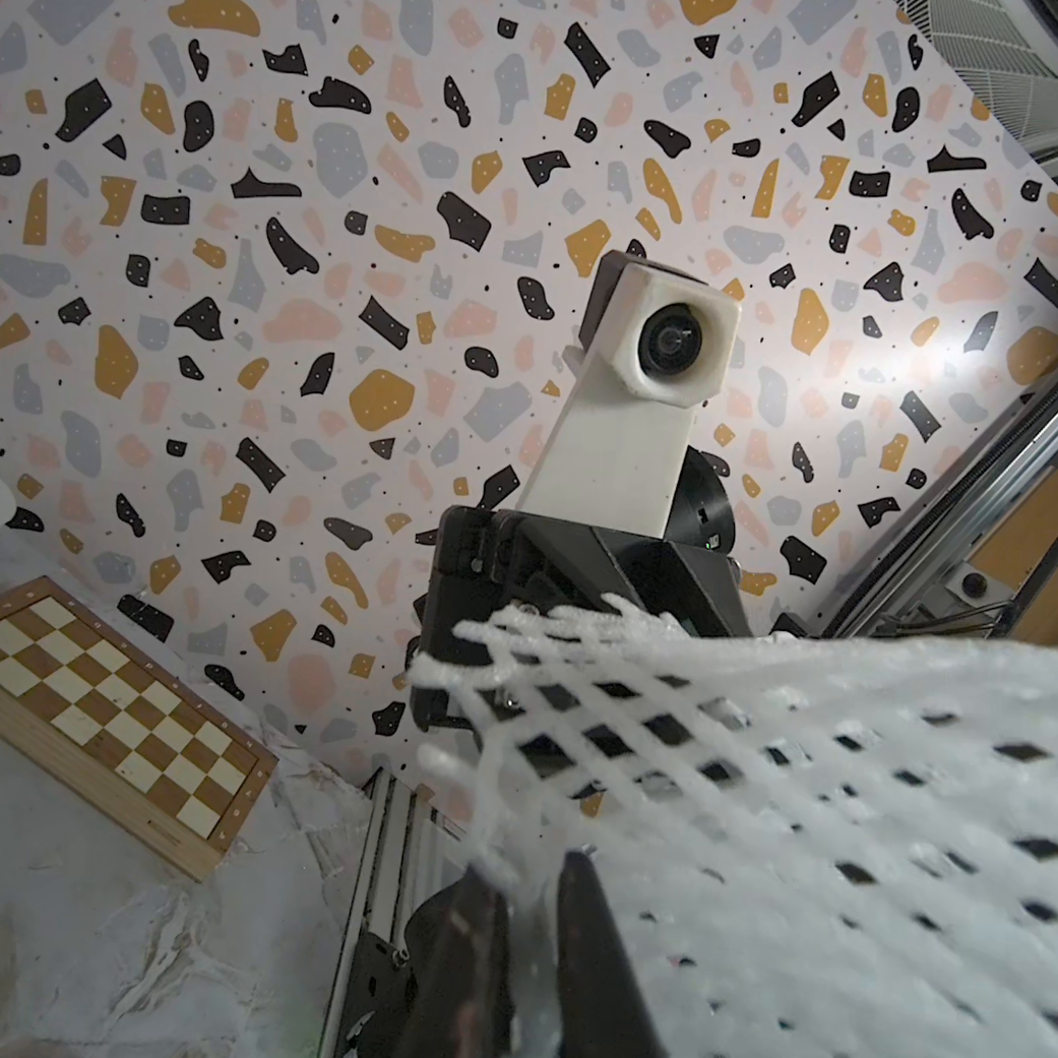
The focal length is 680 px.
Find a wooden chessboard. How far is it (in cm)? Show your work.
Position in the image: (25, 657)
Endpoints: (50, 773), (141, 650)
Size in pixels = √((141 - 50)² + (773 - 650)²) = 153 px
Physical size ≈ 10.9 cm
Distance = focal length × physical size / size in pixels = 680 × 10.9 / 153 = 48.4 cm
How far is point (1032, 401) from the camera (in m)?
0.735
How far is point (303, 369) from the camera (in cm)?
67.7
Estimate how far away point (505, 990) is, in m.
0.077
